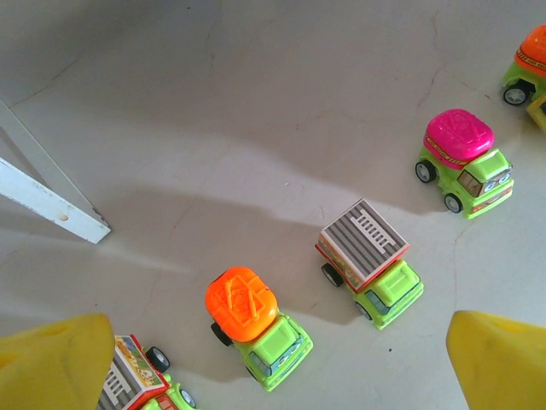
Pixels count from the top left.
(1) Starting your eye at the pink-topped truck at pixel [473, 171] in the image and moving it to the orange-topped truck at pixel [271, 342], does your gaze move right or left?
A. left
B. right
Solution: A.
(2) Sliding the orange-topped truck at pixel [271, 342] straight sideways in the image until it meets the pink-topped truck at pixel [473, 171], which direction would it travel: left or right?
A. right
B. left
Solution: A.
